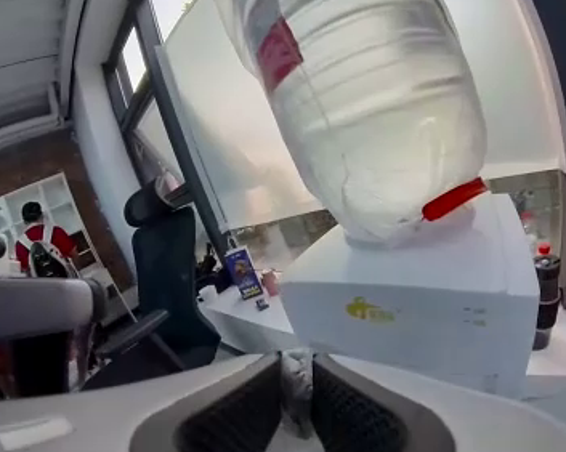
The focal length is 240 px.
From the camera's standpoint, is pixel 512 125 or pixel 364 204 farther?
pixel 512 125

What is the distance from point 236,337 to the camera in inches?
50.08

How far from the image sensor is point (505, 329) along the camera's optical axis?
141mm

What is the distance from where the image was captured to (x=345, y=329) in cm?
26.2

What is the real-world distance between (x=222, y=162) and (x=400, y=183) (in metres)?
1.250

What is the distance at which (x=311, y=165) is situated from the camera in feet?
0.869

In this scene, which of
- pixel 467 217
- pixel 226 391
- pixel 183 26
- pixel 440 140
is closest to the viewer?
pixel 226 391

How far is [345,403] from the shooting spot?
6.9cm

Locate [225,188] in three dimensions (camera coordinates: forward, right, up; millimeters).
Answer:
(1408, -340, 223)

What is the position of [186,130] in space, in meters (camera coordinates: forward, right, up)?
(1.398, -0.590, 0.586)

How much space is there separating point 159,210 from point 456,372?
1.103 m

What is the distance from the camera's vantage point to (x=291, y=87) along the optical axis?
233 mm

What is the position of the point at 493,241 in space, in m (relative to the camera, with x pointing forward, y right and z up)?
(0.196, 0.212, -0.013)

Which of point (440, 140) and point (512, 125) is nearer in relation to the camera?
point (440, 140)

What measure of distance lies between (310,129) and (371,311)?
197mm

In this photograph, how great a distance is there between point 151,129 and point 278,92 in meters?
1.949

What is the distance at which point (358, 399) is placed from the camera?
0.063 meters

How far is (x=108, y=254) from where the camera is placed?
2565 mm

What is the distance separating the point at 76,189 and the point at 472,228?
134.31 inches

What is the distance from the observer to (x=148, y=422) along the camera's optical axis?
0.044 meters

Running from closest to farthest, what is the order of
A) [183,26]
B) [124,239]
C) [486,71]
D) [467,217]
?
[467,217], [486,71], [183,26], [124,239]

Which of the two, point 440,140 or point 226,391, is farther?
point 440,140

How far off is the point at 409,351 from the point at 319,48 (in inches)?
12.18
